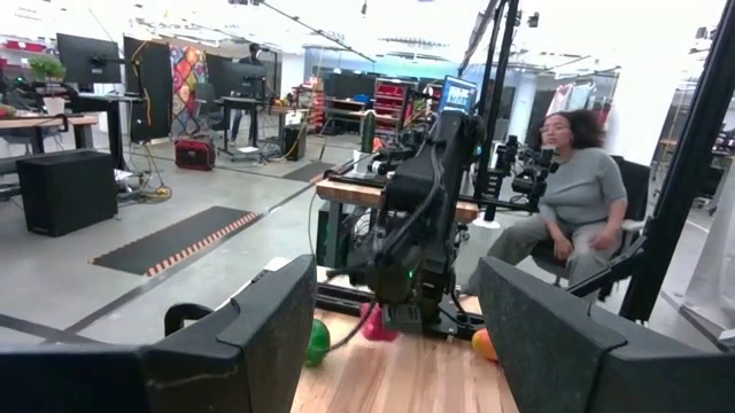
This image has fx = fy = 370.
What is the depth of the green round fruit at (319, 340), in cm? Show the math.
True size ≈ 7.4 cm
Edges: (314, 366), (323, 323)
Apparent size = sqrt((323 - 314)^2 + (366 - 323)^2) = 44 px
Depth = focal length * true size / apparent size = 370 * 7.4 / 44 = 62.2 cm
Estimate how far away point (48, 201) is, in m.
2.853
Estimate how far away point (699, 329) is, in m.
2.600
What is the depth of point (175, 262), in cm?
277.9
